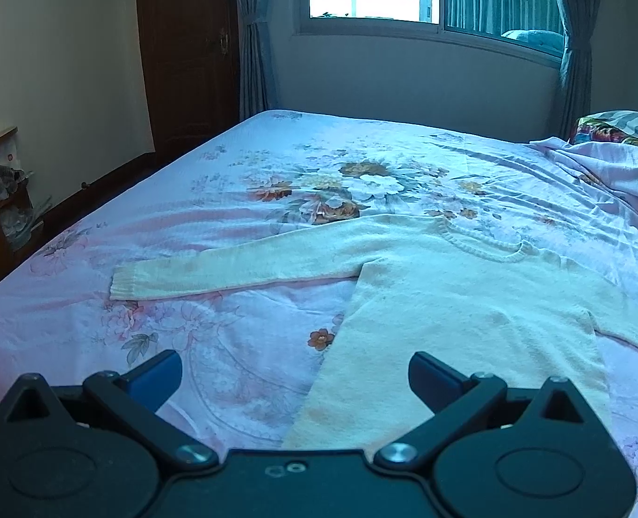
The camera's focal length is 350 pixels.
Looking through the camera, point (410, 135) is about 1.16 m away.
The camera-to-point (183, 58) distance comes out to 2.05 m.
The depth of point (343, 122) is 1.30 m.
